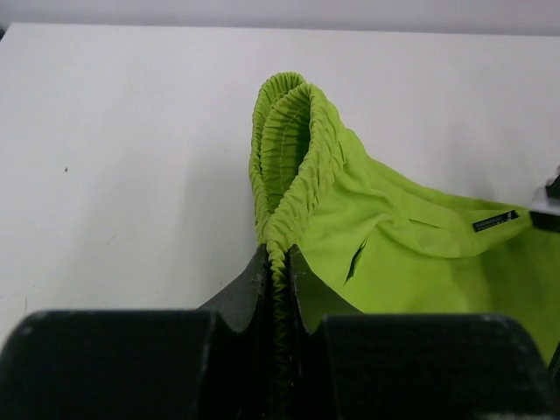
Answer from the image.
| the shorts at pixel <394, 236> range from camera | 316 mm |
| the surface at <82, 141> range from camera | 384 mm |
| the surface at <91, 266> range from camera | 315 mm |
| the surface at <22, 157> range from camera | 369 mm |
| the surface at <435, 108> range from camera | 425 mm |
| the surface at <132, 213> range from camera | 343 mm |
